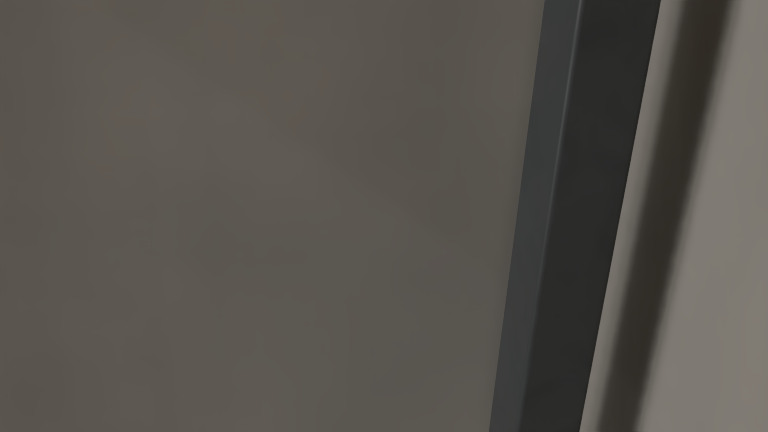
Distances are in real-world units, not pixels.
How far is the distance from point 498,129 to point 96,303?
0.201 meters

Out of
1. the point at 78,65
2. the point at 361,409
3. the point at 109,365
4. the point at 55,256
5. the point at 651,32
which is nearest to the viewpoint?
the point at 651,32

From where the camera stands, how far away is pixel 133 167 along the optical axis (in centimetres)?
28.9

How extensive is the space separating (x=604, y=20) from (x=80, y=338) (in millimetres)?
261

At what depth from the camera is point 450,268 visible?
337 millimetres

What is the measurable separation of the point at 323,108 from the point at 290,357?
127 mm

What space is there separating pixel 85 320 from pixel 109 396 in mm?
43

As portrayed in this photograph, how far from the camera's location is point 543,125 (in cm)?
25.2

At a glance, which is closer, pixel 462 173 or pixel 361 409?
pixel 462 173

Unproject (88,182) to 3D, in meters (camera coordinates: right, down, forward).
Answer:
(-0.125, -0.014, 0.288)

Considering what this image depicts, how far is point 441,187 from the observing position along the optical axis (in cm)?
32.0

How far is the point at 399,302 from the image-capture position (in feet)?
1.110

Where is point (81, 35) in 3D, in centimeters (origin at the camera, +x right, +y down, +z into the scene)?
(-11.9, -7.1, 26.7)

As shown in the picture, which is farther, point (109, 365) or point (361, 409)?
point (361, 409)

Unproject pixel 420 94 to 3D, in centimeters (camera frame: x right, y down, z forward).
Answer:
(1.6, -5.4, 30.1)

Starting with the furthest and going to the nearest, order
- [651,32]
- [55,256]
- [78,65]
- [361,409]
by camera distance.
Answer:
[361,409], [55,256], [78,65], [651,32]

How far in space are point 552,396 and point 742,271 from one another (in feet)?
0.293

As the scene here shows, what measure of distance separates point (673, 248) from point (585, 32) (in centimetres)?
10.8

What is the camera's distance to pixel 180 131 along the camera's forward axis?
0.943 feet

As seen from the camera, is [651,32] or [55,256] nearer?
[651,32]

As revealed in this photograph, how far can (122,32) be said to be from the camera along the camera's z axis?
0.269 m

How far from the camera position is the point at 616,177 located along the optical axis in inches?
9.81

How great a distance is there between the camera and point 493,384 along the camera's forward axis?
0.368m
